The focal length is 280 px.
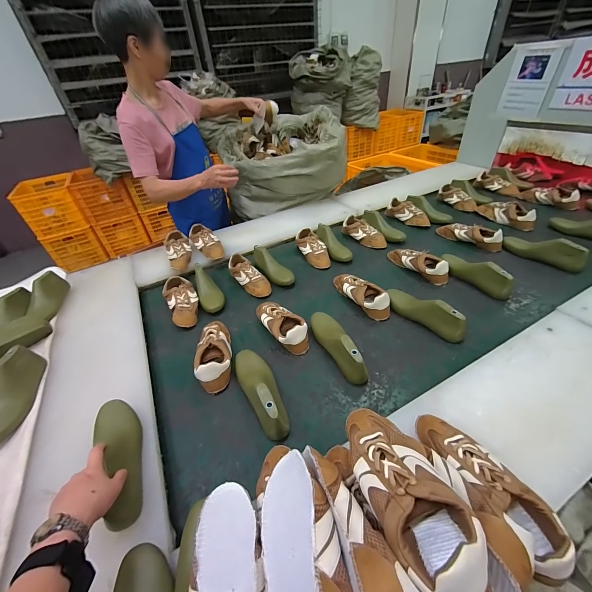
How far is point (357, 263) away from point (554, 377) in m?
0.658

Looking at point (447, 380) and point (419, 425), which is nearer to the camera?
point (419, 425)

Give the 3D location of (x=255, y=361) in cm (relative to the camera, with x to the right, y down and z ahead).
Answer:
(-10.3, 16.6, 71.1)

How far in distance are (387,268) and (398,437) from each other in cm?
72.6

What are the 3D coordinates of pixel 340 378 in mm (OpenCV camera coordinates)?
(110, 205, 691)

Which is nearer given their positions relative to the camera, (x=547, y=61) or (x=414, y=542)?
(x=414, y=542)

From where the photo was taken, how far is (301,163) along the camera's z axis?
128.7cm

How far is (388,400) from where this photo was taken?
63.2 centimetres

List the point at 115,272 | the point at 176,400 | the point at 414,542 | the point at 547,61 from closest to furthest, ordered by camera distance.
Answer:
the point at 414,542 < the point at 176,400 < the point at 115,272 < the point at 547,61

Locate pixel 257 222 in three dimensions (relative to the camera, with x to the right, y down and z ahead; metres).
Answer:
(-0.189, -0.360, 1.368)

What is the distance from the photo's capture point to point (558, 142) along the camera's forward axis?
1.370 m

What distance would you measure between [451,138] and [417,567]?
2605 mm

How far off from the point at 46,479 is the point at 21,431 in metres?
0.150

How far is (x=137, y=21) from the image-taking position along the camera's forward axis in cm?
93.0

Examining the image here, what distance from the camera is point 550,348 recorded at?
25.40 inches

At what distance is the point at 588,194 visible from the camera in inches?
55.06

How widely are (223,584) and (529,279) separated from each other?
1.120 metres

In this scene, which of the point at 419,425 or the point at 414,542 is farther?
the point at 419,425

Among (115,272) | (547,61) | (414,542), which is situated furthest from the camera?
(547,61)

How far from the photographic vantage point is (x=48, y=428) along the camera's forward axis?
23.69 inches

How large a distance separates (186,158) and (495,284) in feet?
4.298

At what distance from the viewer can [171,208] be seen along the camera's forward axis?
1335 millimetres

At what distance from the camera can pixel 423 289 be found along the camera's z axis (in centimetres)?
92.3
